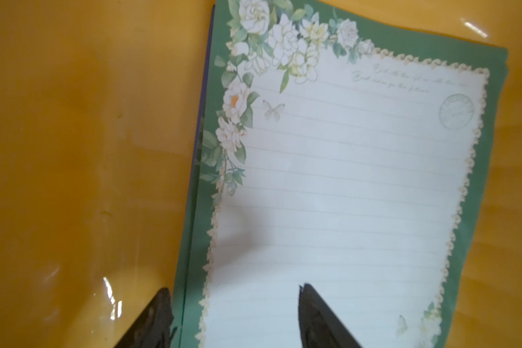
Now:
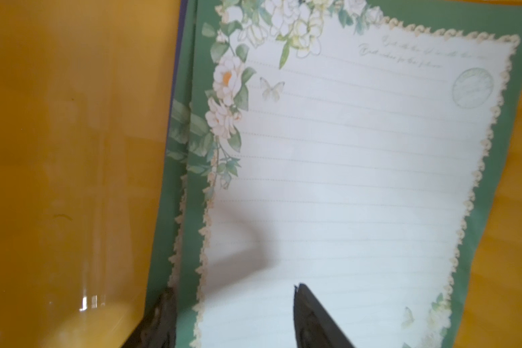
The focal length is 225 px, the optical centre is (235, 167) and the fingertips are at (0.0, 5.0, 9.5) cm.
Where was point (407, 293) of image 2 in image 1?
[400, 302]
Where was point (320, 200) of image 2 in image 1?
[317, 209]
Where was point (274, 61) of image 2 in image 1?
[275, 86]
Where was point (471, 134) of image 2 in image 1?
[457, 153]
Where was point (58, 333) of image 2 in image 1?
[99, 316]
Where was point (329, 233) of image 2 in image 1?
[325, 240]
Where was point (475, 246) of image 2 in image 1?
[464, 257]
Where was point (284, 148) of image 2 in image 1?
[284, 161]
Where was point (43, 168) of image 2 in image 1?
[98, 174]
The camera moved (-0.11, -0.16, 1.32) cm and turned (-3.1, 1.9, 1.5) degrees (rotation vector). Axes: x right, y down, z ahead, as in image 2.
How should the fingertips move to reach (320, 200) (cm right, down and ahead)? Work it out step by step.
Match in image 1: (317, 209)
Lens distortion: small
Without the rotation = (317, 209) rotated by (3.1, -1.9, -1.5) degrees = (309, 194)
Parallax in x = 309 − 320 = -11 px
Pixels from centre = 309 − 235 = 74 px
Depth = (focal length × move right − pixels from centre × move ahead) ÷ parallax = (225 × (-0.11) − 74 × 1.32) ÷ (-11) = (-24.75 − 97.68) ÷ (-11) = -122.43 ÷ (-11) = 11.1 cm
Right of the camera = (x − centre x) × depth ÷ focal length = (320 − 235) × 11.1 ÷ 225 = 4.2 cm
Down from the camera = (y − centre y) × depth ÷ focal length = (200 − 167) × 11.1 ÷ 225 = 1.6 cm
Offset = (right, down, depth) − fingertips = (4.2, 1.6, 11.1) − (0.0, 5.0, 9.5) = (4.2, -3.4, 1.6) cm
Between the fingers? no
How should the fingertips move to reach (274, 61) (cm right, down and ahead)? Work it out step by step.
Match in image 1: (275, 86)
Lens distortion: small
Without the rotation = (275, 86) rotated by (3.1, -1.9, -1.5) degrees = (266, 71)
Parallax in y = 71 − 61 = 10 px
Pixels from centre = 71 − 167 = -96 px
Depth = (focal length × move down − pixels from centre × move ahead) ÷ parallax = (225 × (-0.16) − (-96) × 1.32) ÷ 10 = (-36 − (-126.72)) ÷ 10 = 90.72 ÷ 10 = 9.1 cm
Right of the camera ≈ 1.5 cm
Down from the camera ≈ -4.0 cm
Offset = (right, down, depth) − fingertips = (1.5, -4.0, 9.1) − (0.0, 5.0, 9.5) = (1.5, -9.0, -0.4) cm
Between the fingers? no
